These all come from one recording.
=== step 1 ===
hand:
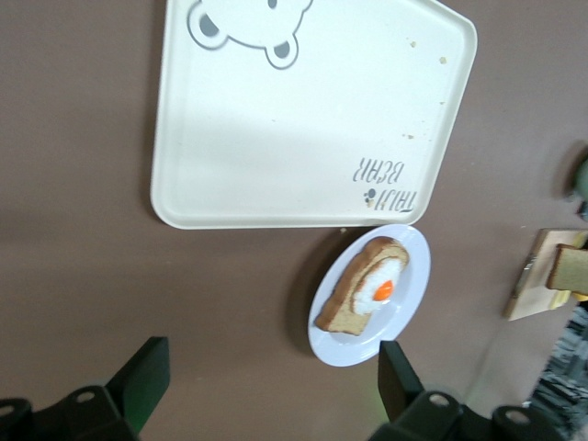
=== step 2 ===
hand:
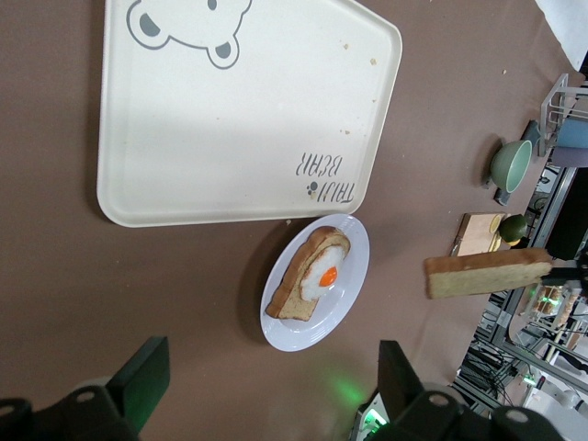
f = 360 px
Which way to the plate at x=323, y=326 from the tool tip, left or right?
right
